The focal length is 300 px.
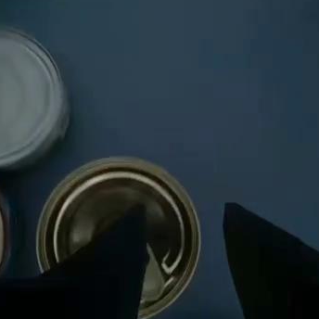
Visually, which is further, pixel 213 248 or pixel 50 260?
pixel 213 248

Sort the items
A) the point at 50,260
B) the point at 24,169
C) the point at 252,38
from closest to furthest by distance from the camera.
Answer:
1. the point at 50,260
2. the point at 24,169
3. the point at 252,38

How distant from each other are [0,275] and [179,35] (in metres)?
0.196

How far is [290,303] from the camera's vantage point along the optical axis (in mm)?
61

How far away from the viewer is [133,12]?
0.744 feet

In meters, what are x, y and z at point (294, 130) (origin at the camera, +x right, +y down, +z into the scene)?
(0.101, -0.022, 0.228)

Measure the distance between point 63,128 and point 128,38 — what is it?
0.084m

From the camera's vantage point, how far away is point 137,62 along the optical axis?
0.728 feet

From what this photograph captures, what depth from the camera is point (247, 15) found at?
0.779 ft

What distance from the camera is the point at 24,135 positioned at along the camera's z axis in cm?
17.1

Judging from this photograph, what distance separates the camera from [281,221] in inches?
8.50

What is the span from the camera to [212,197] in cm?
21.3

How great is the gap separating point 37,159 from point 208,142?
11.6 cm

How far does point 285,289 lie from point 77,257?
4.5 cm

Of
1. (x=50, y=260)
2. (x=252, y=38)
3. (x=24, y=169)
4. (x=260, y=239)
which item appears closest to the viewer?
(x=260, y=239)

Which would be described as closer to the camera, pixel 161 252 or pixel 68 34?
pixel 161 252

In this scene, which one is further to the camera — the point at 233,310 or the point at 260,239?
the point at 233,310

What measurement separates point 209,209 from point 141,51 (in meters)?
0.125

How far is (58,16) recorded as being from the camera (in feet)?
0.720

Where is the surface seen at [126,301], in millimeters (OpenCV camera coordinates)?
(-8, 33, 69)

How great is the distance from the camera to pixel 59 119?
0.180 metres

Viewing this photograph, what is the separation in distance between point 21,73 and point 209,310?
19.1 centimetres

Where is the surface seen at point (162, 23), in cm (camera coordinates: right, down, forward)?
(0.2, -10.2, 22.8)
